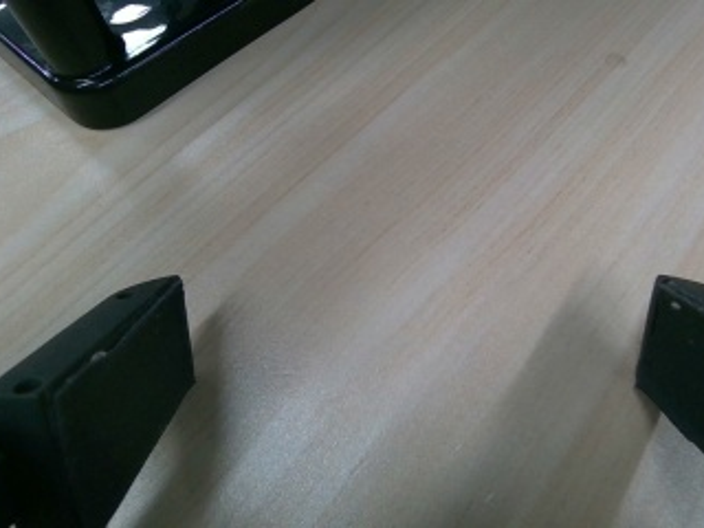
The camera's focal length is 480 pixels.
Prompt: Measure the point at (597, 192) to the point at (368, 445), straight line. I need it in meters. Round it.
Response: Around 0.08 m.

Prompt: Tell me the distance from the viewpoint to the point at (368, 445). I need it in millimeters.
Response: Around 92 mm.

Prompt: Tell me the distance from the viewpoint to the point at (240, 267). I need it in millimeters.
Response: Around 111 mm.

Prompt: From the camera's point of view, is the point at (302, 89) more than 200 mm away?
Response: Nope.

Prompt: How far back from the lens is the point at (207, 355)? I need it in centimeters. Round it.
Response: Around 10 cm.

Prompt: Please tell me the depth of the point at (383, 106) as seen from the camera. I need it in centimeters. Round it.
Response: Around 13 cm.

